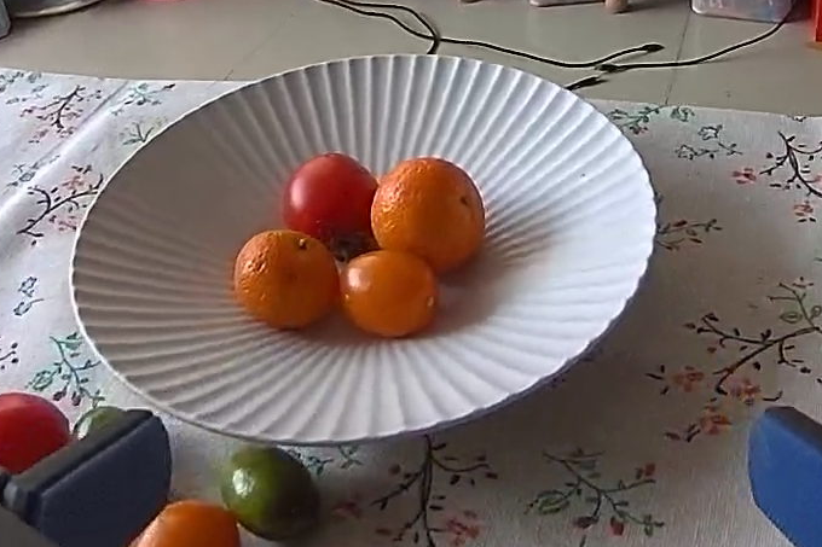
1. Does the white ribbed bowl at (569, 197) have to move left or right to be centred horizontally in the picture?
Left
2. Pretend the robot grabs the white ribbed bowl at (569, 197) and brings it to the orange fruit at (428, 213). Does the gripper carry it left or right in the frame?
Left
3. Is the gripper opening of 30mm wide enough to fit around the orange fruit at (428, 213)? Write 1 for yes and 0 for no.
0
